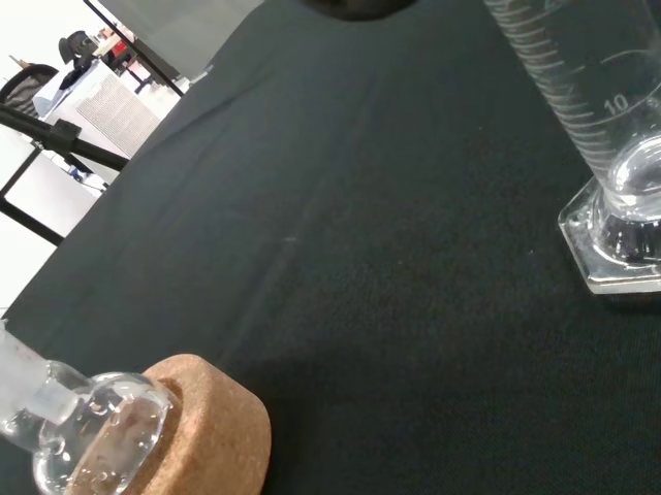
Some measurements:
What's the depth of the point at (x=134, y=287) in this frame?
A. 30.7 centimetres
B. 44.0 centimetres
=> B
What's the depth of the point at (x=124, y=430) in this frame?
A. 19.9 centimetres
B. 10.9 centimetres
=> A
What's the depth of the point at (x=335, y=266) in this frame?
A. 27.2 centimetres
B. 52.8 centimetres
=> A
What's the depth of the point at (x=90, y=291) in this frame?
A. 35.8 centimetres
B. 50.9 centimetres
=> B
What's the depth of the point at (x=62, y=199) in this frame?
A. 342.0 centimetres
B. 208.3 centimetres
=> B
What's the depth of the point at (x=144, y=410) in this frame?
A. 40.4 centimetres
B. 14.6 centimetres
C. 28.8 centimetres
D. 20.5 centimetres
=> D
